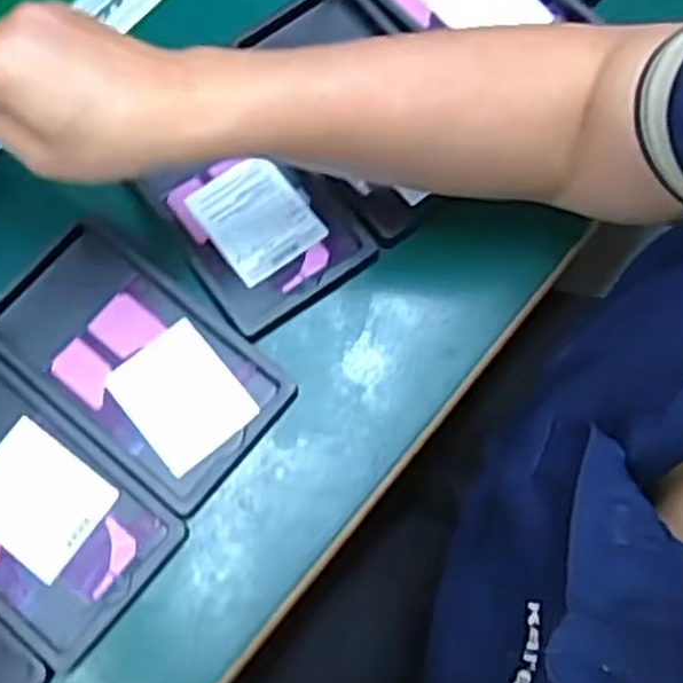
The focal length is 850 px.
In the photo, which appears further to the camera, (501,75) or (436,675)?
(501,75)

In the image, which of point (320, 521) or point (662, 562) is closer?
point (662, 562)

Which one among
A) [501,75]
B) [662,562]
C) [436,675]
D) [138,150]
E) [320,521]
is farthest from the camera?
[320,521]

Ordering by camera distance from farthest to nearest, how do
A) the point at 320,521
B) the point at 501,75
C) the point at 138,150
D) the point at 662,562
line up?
1. the point at 320,521
2. the point at 501,75
3. the point at 138,150
4. the point at 662,562

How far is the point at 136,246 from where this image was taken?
47.3 cm

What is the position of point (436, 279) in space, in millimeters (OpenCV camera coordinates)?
(52, -36, 500)

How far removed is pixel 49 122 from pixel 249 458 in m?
0.199

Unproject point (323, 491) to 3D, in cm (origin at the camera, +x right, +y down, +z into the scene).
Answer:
(-1.1, 7.9, 45.3)

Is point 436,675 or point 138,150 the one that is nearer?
point 436,675

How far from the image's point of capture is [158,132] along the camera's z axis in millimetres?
360

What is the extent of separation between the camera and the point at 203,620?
1.404ft

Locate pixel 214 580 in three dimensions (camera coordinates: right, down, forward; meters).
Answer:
(-0.066, 0.122, 0.432)

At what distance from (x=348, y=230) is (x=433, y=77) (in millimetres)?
112

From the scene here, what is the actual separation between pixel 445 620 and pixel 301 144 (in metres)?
0.212

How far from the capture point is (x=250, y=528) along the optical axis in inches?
17.40

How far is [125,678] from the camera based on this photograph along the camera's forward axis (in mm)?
416

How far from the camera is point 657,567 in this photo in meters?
0.235

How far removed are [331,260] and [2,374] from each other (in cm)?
19.2

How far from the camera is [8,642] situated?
1.333 ft

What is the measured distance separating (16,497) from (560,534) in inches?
16.70

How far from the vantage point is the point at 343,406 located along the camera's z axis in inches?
18.24

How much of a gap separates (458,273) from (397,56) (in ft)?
0.471

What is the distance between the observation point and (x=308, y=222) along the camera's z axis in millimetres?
493
